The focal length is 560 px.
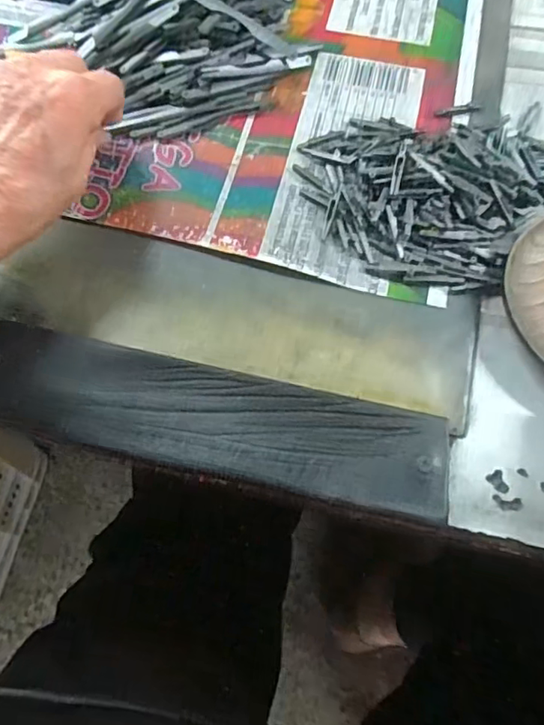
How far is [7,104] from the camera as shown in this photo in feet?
0.75

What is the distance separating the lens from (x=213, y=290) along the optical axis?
11.45 inches

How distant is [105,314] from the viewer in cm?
28.2

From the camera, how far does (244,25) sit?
1.095 feet

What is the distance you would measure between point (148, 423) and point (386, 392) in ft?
0.38

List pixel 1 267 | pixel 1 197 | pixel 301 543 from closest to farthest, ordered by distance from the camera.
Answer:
1. pixel 1 197
2. pixel 1 267
3. pixel 301 543

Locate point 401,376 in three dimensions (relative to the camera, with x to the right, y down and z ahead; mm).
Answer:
(62, 6, 284)

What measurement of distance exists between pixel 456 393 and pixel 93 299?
18.9cm

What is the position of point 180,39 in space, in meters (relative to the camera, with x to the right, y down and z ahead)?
(-0.057, -0.199, 0.330)

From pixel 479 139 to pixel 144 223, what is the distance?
0.19 m

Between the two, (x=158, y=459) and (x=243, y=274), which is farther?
(x=243, y=274)

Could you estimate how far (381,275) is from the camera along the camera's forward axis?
0.30 metres

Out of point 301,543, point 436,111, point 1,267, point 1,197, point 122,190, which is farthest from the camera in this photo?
point 301,543

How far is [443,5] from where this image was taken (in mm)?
397

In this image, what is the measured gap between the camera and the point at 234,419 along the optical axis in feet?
0.85

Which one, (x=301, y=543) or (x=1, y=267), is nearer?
(x=1, y=267)

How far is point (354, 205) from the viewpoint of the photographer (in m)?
0.31

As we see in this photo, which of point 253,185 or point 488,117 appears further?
point 488,117

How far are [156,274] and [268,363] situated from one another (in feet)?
0.26

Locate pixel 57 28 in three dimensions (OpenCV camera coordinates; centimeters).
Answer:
(-14.4, -22.4, 35.0)

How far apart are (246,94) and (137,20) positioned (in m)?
0.08

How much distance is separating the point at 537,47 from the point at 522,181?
13.9 cm

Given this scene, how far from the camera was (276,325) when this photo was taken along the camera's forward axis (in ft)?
0.94
